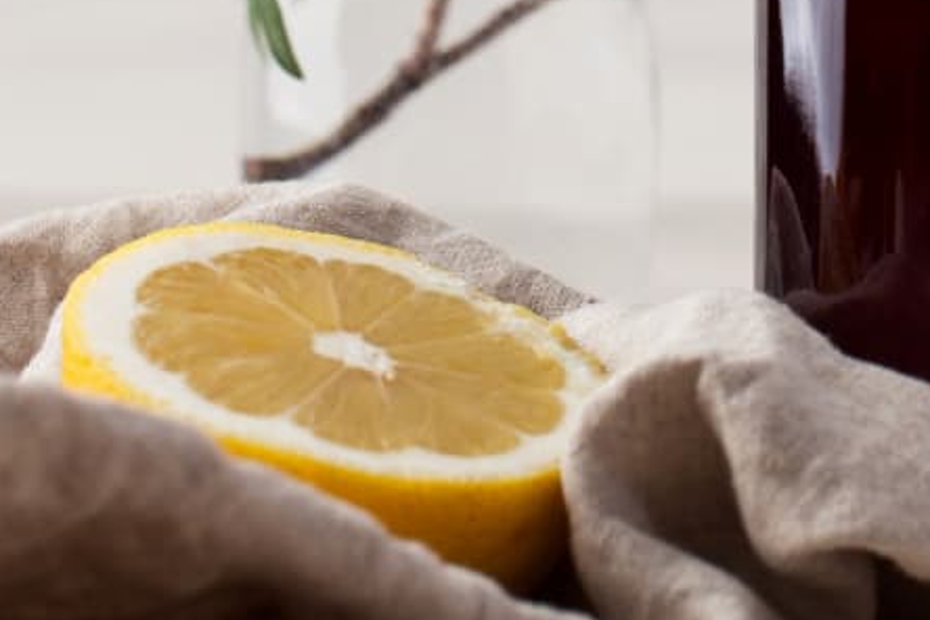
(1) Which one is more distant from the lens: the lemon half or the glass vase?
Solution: glass vase
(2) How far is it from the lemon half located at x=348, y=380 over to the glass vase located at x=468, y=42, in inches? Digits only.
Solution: 7.1
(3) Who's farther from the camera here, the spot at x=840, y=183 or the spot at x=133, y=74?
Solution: spot at x=133, y=74
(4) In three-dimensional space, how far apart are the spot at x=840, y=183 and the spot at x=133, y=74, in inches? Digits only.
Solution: 18.2
